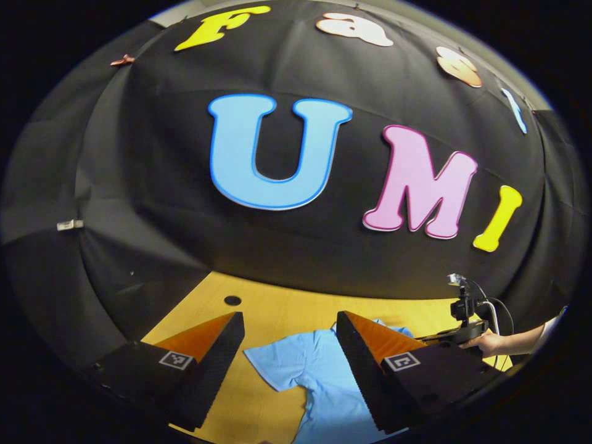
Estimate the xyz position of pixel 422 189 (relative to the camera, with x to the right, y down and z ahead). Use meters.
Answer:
(0.339, -0.103, 0.454)

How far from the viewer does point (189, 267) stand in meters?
0.606

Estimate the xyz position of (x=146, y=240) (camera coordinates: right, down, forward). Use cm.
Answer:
(-48.0, 6.3, 50.6)

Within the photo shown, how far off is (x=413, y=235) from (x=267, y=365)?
0.545 m

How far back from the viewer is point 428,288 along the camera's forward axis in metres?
0.611

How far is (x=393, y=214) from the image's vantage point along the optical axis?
486mm

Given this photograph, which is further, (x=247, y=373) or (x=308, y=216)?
(x=308, y=216)

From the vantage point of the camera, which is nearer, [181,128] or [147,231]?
[181,128]

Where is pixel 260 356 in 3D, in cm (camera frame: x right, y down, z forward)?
(-8.1, 34.5, 34.8)

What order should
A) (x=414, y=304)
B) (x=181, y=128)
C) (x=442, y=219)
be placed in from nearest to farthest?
(x=181, y=128), (x=442, y=219), (x=414, y=304)

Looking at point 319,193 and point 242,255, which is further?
point 242,255

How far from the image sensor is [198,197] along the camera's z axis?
1.591 ft

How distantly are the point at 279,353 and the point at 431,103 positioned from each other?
0.850 m

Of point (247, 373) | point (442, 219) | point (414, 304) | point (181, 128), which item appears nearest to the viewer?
point (247, 373)

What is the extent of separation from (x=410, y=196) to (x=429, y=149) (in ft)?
0.534

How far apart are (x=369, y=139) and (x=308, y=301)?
0.572 m

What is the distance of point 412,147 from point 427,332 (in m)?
0.642

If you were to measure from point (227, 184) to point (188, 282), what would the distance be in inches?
16.27

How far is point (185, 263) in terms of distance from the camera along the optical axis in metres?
0.597

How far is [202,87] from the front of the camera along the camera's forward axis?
1.195ft

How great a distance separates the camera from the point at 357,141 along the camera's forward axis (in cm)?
42.1

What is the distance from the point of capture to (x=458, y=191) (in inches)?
17.60

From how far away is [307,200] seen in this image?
1.566 ft
